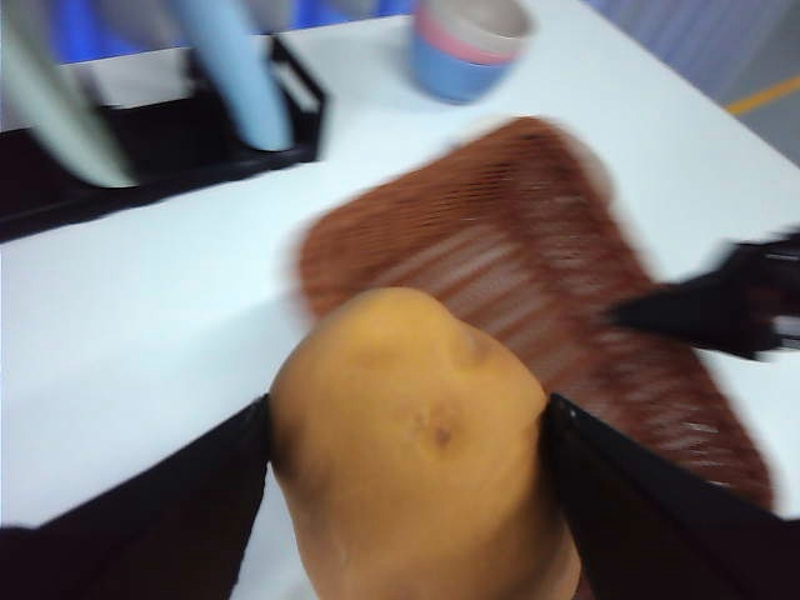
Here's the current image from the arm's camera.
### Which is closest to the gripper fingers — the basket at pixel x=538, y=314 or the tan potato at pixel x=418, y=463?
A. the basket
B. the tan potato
B

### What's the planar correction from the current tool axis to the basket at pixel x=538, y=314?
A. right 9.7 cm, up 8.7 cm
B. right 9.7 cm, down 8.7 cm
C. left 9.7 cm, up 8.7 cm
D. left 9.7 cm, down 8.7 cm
B

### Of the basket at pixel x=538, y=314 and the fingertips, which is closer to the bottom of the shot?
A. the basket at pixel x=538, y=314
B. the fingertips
B

